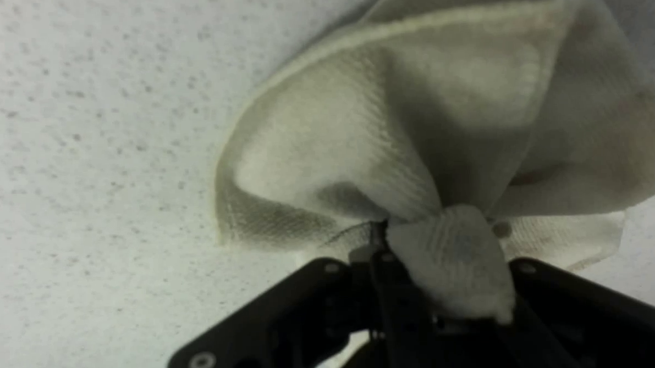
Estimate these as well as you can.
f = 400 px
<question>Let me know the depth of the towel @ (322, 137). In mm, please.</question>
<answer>129 millimetres</answer>
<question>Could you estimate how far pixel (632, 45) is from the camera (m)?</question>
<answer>0.128 metres</answer>
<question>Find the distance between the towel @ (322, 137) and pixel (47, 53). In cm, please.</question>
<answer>8.0 centimetres</answer>
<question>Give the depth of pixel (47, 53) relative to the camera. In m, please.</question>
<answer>0.110 metres</answer>
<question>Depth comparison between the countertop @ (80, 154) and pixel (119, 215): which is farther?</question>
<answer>pixel (119, 215)</answer>
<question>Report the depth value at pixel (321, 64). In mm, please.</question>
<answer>117 millimetres</answer>
